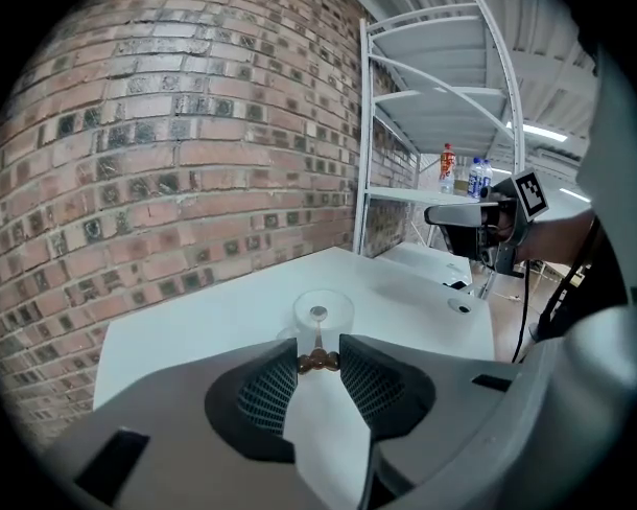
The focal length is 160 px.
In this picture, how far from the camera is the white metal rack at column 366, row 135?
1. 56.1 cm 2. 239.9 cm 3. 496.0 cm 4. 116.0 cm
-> 1.
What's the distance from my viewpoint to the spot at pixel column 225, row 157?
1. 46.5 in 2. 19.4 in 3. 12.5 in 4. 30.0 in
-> 3.
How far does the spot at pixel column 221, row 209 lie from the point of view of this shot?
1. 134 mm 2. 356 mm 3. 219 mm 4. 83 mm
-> 2.
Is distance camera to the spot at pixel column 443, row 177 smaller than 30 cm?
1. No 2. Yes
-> 1.
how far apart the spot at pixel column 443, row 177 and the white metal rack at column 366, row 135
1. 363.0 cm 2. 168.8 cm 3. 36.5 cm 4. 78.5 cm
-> 3.
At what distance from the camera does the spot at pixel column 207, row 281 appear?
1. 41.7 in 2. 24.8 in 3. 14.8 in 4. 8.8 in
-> 3.
